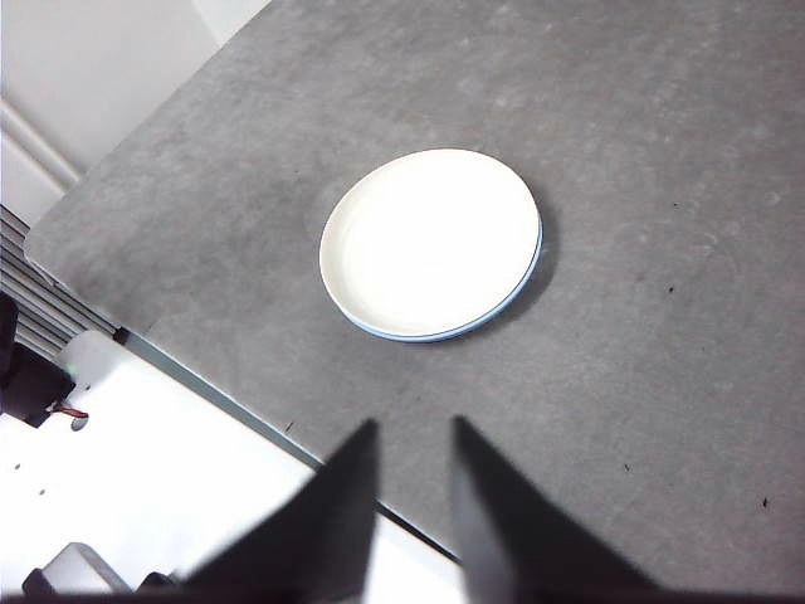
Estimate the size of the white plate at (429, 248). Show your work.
Physical span: about 20.0 cm
Edges: (326, 287), (533, 204)
Span in pixels = sqrt((533 - 326)^2 + (287 - 204)^2) = 223 px
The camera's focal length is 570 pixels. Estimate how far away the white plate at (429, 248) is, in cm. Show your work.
Depth = focal length * physical span / span in pixels = 570 * 20.0 / 223 = 51.1 cm
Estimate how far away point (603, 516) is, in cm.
37.2
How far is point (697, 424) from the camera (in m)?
0.385
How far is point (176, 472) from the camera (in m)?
0.486
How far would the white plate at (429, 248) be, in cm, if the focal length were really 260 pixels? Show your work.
Depth = focal length * physical span / span in pixels = 260 * 20.0 / 223 = 23.3 cm
